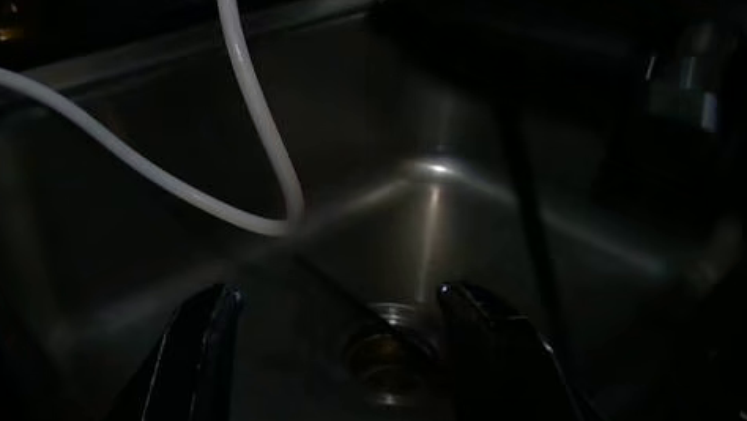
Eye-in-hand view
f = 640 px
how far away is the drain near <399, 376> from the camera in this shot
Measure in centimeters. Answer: Looks like 50.7 cm.
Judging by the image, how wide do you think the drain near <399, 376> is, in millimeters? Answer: Around 79 mm across.
